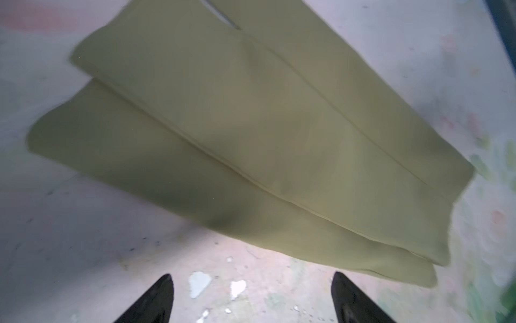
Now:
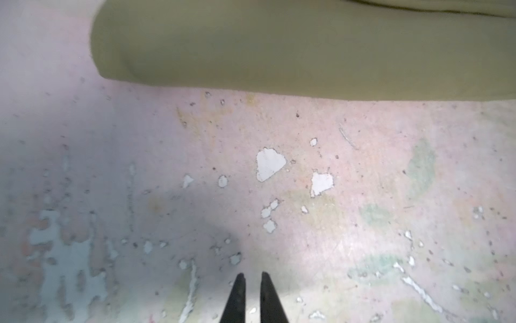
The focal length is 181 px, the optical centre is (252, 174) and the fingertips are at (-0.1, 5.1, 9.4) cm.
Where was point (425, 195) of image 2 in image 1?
[302, 279]
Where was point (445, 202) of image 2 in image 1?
[314, 281]
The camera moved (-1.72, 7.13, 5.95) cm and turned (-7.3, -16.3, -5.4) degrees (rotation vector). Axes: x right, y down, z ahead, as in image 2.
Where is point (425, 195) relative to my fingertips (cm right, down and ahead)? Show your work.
Match in image 1: (302, 279)
Lens distortion: small
Without the rotation = (302, 279) rotated by (7.3, 16.3, 5.4) degrees = (348, 267)
Parallax in x = 348 - 425 = -77 px
Pixels from centre = 348 - 252 = 96 px
Depth = (focal length × move right - pixels from centre × move ahead) / parallax = (181 × (-1.72) - 96 × 5.95) / (-77) = (-311.32 - 571.2) / (-77) = -882.52 / (-77) = 11.5 cm
Right of the camera ≈ 11.1 cm
Down from the camera ≈ 1.2 cm
Offset = (right, down, depth) - fingertips = (11.1, 1.2, 11.5) - (-0.1, 5.1, 9.4) = (11.2, -3.9, 2.1) cm
Would the fingertips close on that exact spot? no
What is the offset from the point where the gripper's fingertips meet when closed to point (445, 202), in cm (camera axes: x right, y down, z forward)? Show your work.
Match in image 1: (314, 281)
Lens distortion: small
Without the rotation = (314, 281) rotated by (7.3, 16.3, 5.4) degrees = (361, 272)
Parallax in x = 361 - 445 = -84 px
Pixels from centre = 361 - 252 = 109 px
Depth = (focal length × move right - pixels from centre × move ahead) / parallax = (181 × (-1.72) - 109 × 5.95) / (-84) = (-311.32 - 648.55) / (-84) = -959.87 / (-84) = 11.4 cm
Right of the camera ≈ 12.3 cm
Down from the camera ≈ 1.6 cm
Offset = (right, down, depth) - fingertips = (12.3, 1.6, 11.4) - (-0.1, 5.1, 9.4) = (12.4, -3.5, 2.0) cm
Would the fingertips close on that exact spot? no
